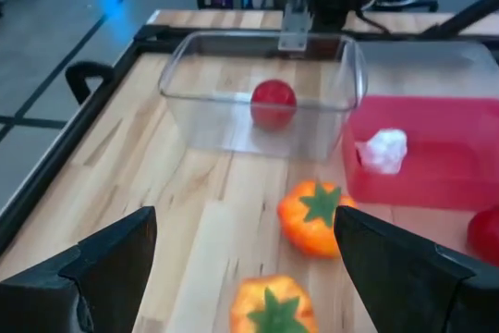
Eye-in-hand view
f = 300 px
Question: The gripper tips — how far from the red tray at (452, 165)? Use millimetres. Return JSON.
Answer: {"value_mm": 394}

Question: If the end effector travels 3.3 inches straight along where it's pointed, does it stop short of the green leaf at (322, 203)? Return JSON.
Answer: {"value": true}

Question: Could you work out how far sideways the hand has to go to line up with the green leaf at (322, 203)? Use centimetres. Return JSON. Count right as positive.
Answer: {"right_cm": 9.2}

